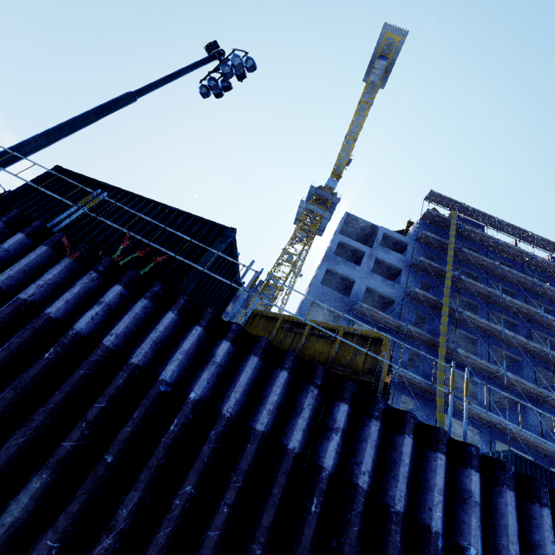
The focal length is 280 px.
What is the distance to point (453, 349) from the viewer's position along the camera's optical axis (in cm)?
2192

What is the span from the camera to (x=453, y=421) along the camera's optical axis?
21844 mm

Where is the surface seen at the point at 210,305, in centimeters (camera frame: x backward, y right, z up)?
(-732, -177, -74)

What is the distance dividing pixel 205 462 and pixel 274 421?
1.00 meters

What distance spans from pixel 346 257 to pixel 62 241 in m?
28.1

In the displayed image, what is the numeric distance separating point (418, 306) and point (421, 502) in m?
24.4

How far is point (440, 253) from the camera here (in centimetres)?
2998

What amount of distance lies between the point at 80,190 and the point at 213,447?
773 centimetres

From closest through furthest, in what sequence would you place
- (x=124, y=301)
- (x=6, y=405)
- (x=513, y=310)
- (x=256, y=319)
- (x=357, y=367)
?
(x=6, y=405), (x=124, y=301), (x=357, y=367), (x=256, y=319), (x=513, y=310)

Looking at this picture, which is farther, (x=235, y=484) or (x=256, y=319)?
(x=256, y=319)

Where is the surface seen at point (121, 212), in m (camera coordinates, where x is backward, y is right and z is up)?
(-7.17, -4.02, 1.69)

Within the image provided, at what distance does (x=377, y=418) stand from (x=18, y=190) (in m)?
10.2

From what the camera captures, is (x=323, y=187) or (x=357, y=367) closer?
(x=357, y=367)

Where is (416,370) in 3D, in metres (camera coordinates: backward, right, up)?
(-25.20, 12.64, -8.47)

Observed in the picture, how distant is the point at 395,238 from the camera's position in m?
30.2

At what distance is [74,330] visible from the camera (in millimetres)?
4016

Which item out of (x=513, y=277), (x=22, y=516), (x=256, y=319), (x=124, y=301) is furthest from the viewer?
(x=513, y=277)

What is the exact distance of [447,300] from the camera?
23.3 m

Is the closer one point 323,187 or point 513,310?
point 513,310

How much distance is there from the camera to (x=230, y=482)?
11.1 feet

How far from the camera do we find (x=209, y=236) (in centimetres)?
682

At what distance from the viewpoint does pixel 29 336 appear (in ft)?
12.7

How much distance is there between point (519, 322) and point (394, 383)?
15.8 m
